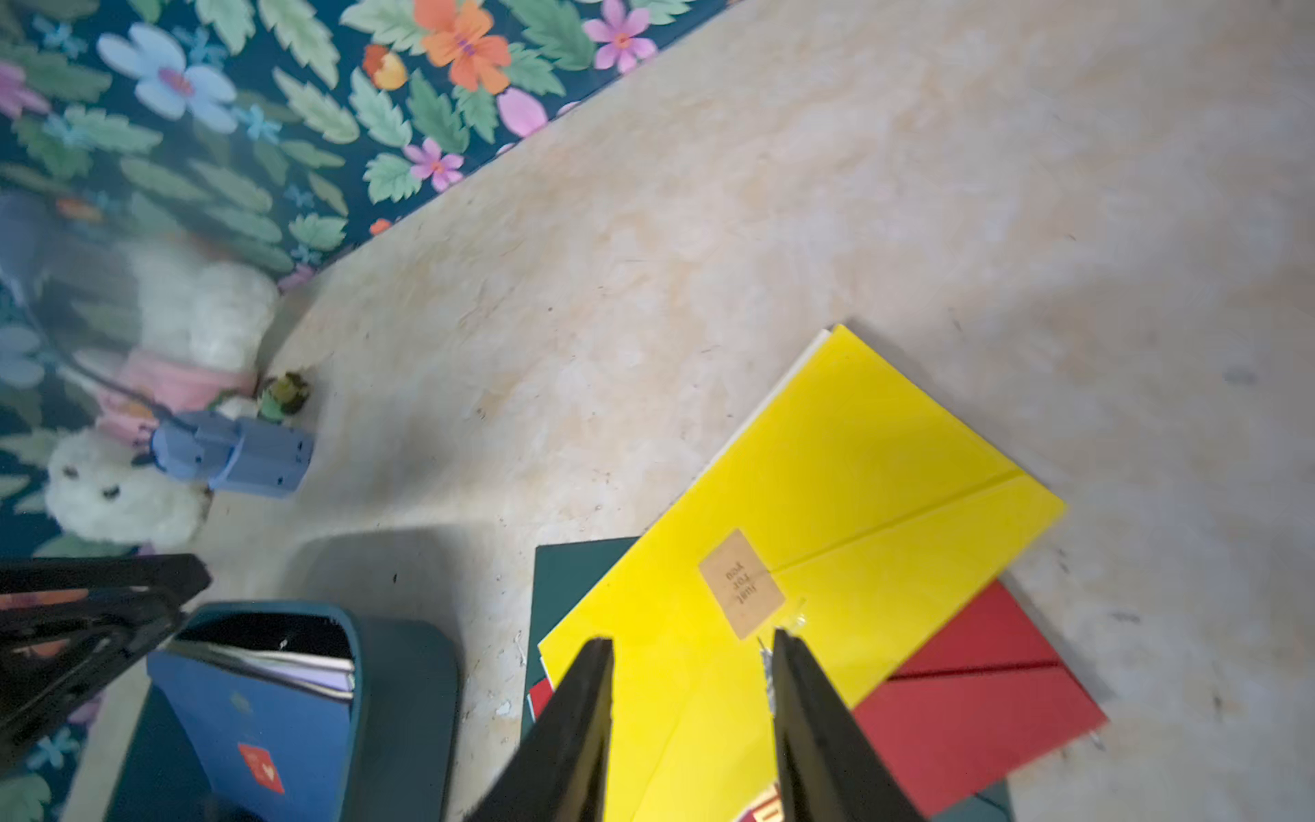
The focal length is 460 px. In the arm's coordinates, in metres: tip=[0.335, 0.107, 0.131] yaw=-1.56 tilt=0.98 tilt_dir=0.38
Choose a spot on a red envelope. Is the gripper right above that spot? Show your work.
Red envelope: at (983, 700)
Going straight down, the gripper lands at: (809, 645)
Offset right in the picture ≈ 0.057 m
Offset up in the picture ≈ -0.015 m
Picture right, in the arm's axes = (cos(yaw), sin(yaw)) = (cos(-1.56), sin(-1.56)) = (0.011, -1.000)
Picture up, in the arm's axes = (-sin(yaw), cos(yaw)) = (1.000, 0.011)
Move = offset right · picture right + offset up · picture up = 0.057 · (0.011, -1.000) + (-0.015) · (1.000, 0.011) = (-0.014, -0.057) m
New position = tip + move = (0.335, 0.107) + (-0.014, -0.057) = (0.321, 0.050) m
Distance to move = √((-0.014)² + (-0.057)²) = 0.059 m
Lined up (within 0.02 m)? 0.059 ≥ 0.02, so no
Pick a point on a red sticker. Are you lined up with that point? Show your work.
Red sticker: at (257, 757)
Going straight down, the gripper lands at: (809, 645)
Offset right in the picture ≈ -0.321 m
Offset up in the picture ≈ -0.062 m
Picture right, in the arm's axes = (cos(yaw), sin(yaw)) = (cos(-1.56), sin(-1.56)) = (0.011, -1.000)
Picture up, in the arm's axes = (-sin(yaw), cos(yaw)) = (1.000, 0.011)
Move = offset right · picture right + offset up · picture up = -0.321 · (0.011, -1.000) + (-0.062) · (1.000, 0.011) = (-0.066, 0.320) m
New position = tip + move = (0.335, 0.107) + (-0.066, 0.320) = (0.269, 0.427) m
Distance to move = √((-0.066)² + 0.320²) = 0.327 m
Lined up (within 0.02 m)? 0.327 ≥ 0.02, so no
